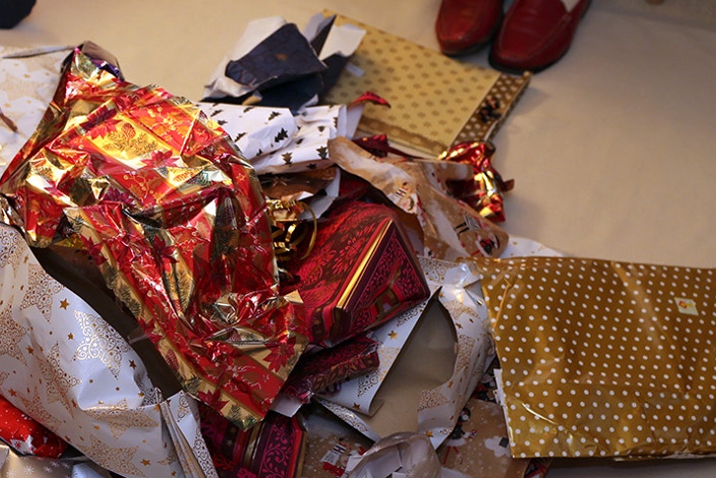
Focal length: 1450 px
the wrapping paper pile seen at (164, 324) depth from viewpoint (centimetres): 150
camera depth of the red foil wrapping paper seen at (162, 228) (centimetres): 153
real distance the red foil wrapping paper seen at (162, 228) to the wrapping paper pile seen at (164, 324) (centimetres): 11
